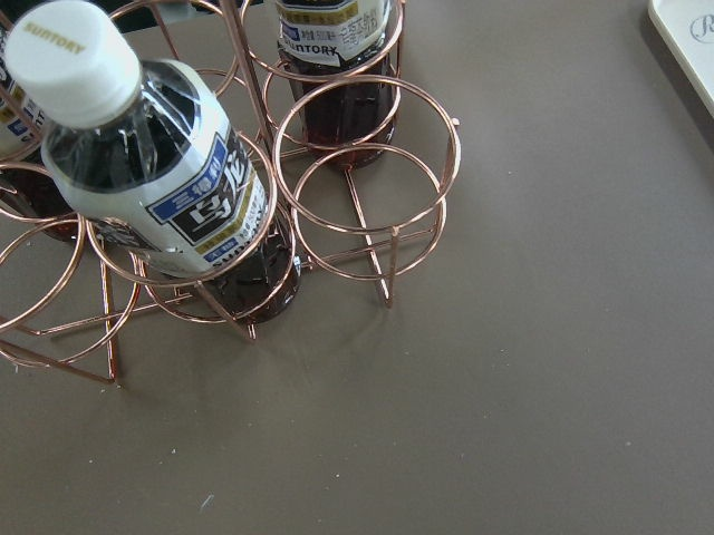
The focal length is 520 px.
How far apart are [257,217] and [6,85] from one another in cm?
12.8

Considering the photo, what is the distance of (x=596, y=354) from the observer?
317 mm

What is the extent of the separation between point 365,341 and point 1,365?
9.12 inches

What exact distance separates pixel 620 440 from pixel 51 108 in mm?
317

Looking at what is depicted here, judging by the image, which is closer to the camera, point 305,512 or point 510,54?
point 305,512

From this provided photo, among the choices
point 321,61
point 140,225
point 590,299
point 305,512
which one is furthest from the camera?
point 590,299

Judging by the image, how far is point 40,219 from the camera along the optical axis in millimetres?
304

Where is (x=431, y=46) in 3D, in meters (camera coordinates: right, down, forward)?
(0.058, -0.178, 0.412)

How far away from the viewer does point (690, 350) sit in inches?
12.44

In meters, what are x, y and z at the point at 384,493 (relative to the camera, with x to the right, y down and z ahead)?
(0.015, 0.126, 0.293)

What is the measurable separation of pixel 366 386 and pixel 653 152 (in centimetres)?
26.2

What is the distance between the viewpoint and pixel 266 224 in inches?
9.01

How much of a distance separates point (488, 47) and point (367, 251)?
20.0 cm

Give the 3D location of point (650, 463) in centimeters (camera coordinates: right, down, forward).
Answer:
(16.6, 10.9, 29.3)

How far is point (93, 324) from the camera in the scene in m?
0.336

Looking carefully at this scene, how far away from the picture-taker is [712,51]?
1.306 feet

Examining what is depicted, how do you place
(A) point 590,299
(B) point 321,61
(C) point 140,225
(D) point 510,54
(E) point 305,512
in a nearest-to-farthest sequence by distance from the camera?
(C) point 140,225
(B) point 321,61
(E) point 305,512
(A) point 590,299
(D) point 510,54

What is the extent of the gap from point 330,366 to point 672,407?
0.203 meters

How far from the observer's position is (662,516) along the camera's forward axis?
0.283 meters

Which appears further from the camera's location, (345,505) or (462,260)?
(462,260)

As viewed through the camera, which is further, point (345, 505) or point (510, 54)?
point (510, 54)

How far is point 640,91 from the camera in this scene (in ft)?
1.274

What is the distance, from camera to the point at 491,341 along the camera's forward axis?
323mm
